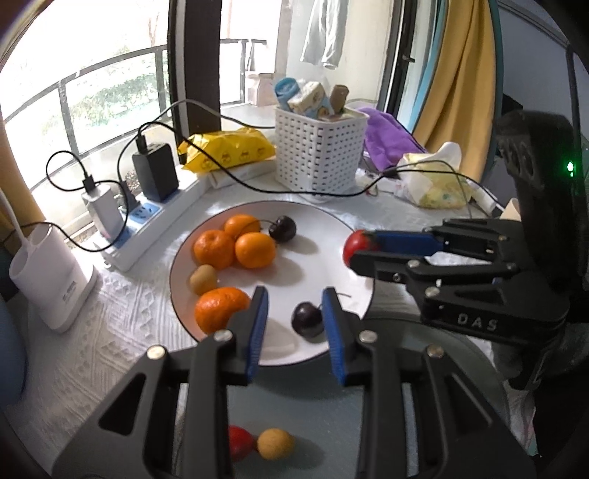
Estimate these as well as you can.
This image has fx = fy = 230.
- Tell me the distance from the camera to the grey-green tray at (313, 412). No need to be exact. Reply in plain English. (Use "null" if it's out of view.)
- Its depth is about 13 centimetres.
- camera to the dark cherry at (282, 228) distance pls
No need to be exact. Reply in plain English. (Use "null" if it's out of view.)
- Estimated at 22 centimetres.
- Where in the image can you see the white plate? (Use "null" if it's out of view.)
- (331, 228)
